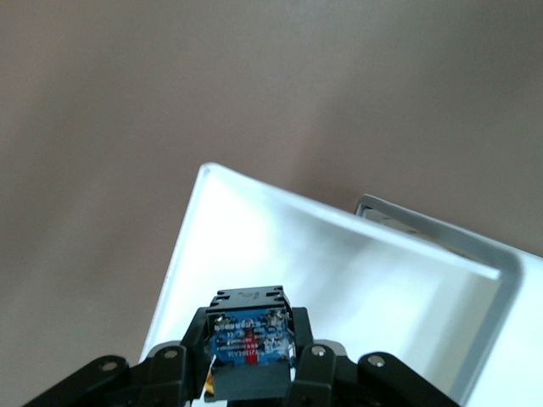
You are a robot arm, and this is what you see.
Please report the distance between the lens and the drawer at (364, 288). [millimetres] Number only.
220
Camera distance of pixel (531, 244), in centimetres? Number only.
43.7
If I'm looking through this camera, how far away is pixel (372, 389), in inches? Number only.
4.0
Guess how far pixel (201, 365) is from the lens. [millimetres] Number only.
131
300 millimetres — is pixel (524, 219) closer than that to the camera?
No
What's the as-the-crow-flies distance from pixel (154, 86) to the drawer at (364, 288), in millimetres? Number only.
352
